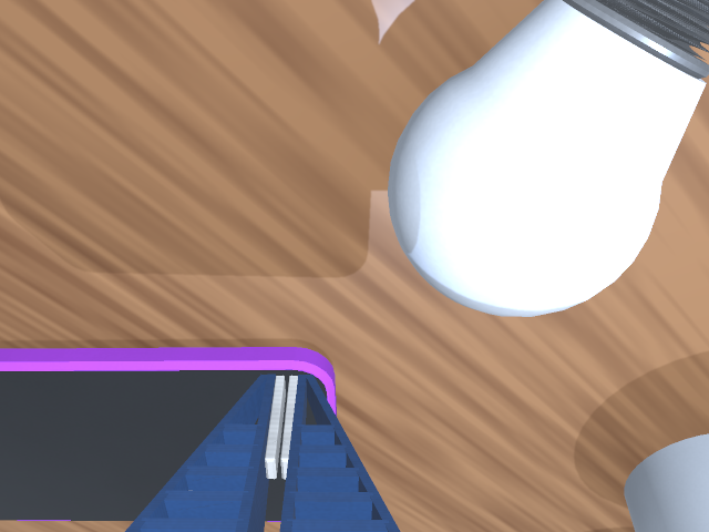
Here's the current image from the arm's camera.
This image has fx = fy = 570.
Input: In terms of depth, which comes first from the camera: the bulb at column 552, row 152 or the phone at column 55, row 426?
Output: Measured from the camera, the closer of the bulb at column 552, row 152 and the phone at column 55, row 426 is the bulb.
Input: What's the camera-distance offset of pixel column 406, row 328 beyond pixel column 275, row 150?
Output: The difference in camera distance, pixel column 406, row 328 minus pixel column 275, row 150, is 1.2 inches.
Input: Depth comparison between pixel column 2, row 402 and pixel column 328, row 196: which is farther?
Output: Measured from the camera, the farther of pixel column 2, row 402 and pixel column 328, row 196 is pixel column 2, row 402.
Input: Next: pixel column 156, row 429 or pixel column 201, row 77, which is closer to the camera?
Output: In this photo, of pixel column 156, row 429 and pixel column 201, row 77, the one closer to the camera is pixel column 201, row 77.
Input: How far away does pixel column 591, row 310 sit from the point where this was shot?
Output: Looking through the camera, pixel column 591, row 310 is about 5.8 inches away.
